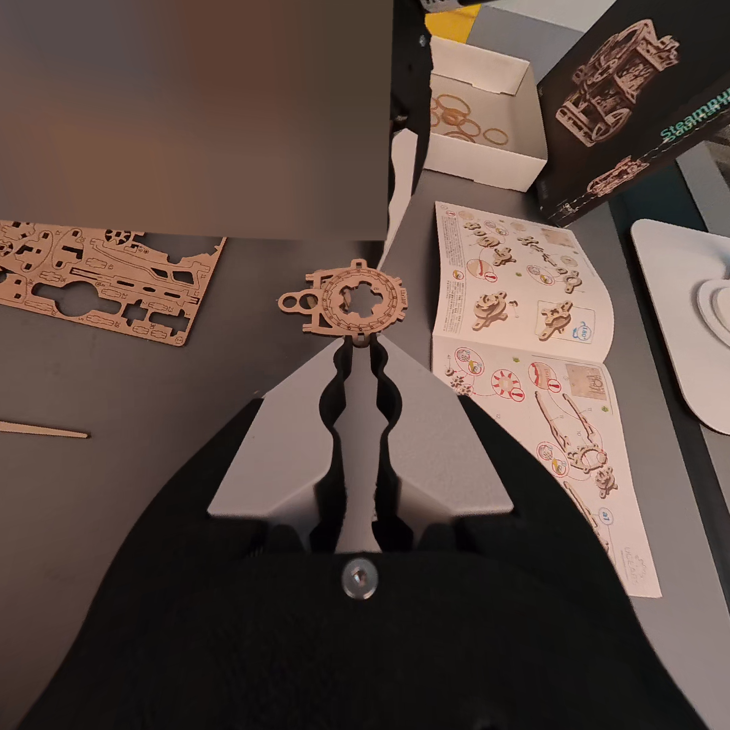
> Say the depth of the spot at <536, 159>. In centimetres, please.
28.3 cm
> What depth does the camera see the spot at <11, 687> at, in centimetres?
13.0 cm
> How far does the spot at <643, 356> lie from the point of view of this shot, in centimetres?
25.4 cm
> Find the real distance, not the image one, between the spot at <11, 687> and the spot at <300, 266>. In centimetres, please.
26.0 cm
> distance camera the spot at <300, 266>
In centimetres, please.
23.9 cm
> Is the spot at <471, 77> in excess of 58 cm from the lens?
nope
